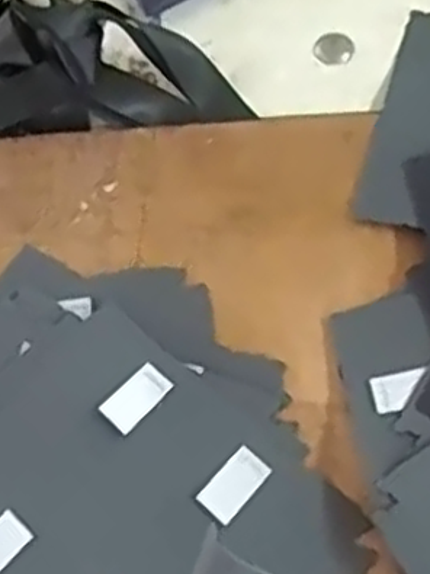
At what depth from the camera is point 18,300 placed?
52.6 cm

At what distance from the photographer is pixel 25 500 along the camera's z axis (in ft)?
1.558

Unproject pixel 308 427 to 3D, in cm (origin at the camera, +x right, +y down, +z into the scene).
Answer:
(4.9, 7.4, 48.6)

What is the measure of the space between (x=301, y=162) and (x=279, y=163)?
1.3 cm

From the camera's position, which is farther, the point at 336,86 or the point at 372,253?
the point at 336,86

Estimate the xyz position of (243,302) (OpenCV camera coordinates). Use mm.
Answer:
(16, 9, 514)

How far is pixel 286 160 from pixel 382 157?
0.185 ft

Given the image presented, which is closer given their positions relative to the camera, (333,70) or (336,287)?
(336,287)

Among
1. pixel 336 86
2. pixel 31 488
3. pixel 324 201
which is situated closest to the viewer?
pixel 31 488

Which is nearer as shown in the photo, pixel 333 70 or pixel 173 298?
pixel 173 298

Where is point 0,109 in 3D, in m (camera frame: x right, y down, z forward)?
(-0.133, -0.110, 0.572)

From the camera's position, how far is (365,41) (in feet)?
1.950

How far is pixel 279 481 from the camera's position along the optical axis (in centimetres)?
46.9

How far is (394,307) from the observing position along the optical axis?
49.8 cm

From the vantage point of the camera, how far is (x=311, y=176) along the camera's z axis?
0.541m

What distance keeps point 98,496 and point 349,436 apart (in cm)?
13.2

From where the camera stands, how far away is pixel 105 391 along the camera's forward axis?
1.595 feet

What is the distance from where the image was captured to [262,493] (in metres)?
0.466

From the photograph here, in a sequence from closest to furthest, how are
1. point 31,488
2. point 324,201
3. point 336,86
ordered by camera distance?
point 31,488
point 324,201
point 336,86

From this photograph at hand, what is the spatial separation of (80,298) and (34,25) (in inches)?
6.62

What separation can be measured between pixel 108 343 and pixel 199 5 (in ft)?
0.828

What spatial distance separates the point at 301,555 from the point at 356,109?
27.6cm

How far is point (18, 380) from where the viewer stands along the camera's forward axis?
0.499 m
